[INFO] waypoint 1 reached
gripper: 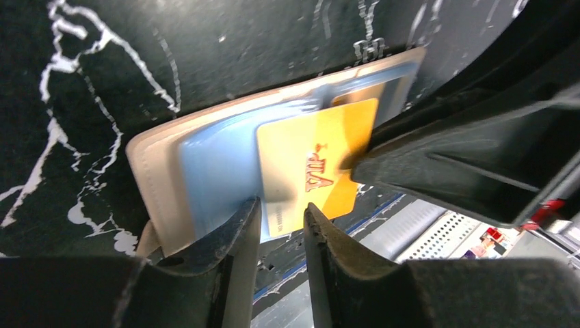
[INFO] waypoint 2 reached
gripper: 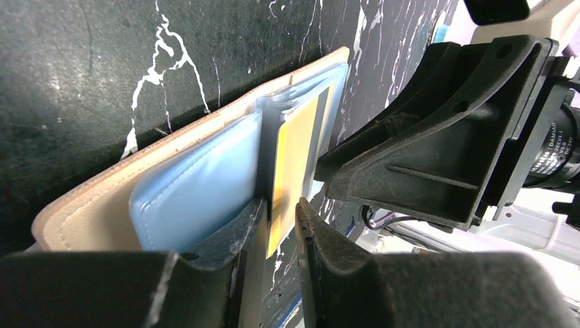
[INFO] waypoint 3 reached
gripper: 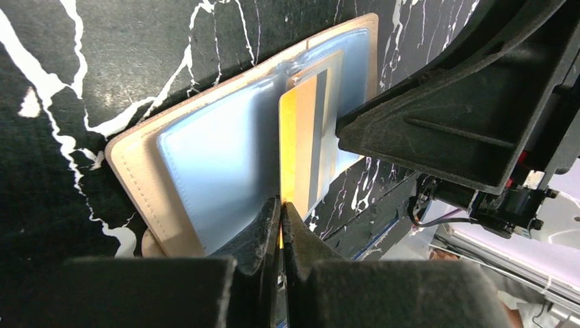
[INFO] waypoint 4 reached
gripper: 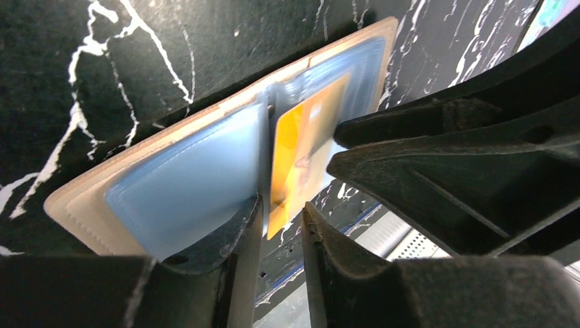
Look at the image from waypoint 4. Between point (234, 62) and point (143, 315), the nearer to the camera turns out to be point (143, 315).
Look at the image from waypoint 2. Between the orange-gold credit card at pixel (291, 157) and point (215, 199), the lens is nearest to point (215, 199).
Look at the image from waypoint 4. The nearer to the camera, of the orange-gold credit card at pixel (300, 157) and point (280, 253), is the orange-gold credit card at pixel (300, 157).
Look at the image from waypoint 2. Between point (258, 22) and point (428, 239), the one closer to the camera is point (258, 22).
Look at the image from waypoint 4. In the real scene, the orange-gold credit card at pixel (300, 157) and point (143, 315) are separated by five inches, point to point.
